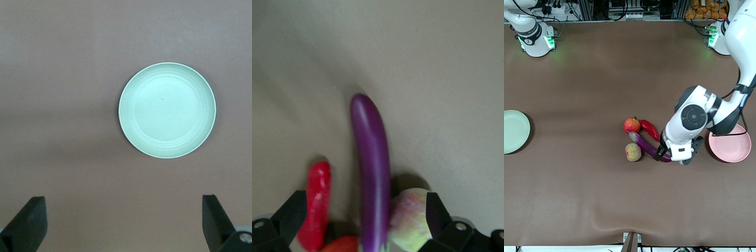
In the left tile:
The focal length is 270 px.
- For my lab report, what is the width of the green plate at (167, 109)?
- Maybe 22.5 cm.
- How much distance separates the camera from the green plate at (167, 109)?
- I'd estimate 62.6 cm.
